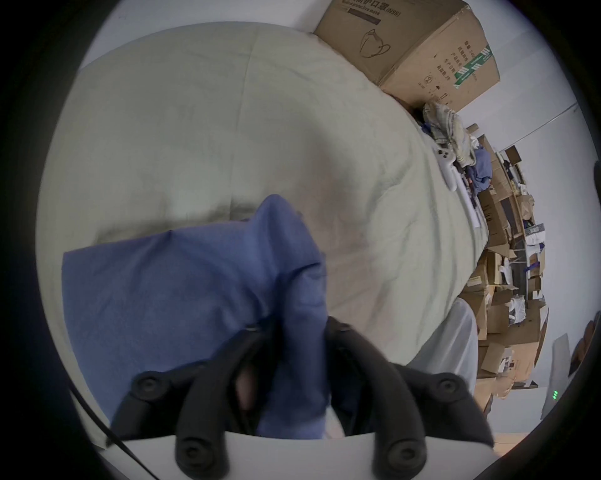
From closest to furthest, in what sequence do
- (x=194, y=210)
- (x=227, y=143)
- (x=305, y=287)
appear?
(x=305, y=287) < (x=194, y=210) < (x=227, y=143)

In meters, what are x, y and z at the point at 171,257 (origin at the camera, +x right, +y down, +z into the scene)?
(-0.099, 0.013, 0.113)

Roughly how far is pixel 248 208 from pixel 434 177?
42.5 centimetres

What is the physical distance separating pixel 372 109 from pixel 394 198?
0.245m

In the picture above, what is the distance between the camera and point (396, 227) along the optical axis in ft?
0.743

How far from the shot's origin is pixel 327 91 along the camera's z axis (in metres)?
0.262

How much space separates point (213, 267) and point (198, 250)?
1.7cm

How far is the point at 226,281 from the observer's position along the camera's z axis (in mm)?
122

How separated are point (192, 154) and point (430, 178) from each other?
445mm

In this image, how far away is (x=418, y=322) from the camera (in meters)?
0.215

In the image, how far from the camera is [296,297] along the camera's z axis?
10.5cm

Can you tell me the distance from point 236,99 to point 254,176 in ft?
0.451

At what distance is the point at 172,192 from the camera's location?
0.438ft

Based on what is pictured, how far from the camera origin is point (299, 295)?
10.6 cm

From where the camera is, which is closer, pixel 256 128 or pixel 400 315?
pixel 256 128

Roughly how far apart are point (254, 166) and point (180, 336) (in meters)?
0.169

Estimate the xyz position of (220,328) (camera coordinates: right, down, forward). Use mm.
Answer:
(-59, 64, 112)

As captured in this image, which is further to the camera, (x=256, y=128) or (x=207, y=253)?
(x=256, y=128)

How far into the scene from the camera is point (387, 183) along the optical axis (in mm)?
243

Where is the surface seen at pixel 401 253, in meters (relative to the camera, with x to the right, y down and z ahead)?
(0.138, 0.018, 0.220)

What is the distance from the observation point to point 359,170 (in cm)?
22.5

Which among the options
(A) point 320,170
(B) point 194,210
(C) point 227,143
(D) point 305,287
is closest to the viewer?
(D) point 305,287
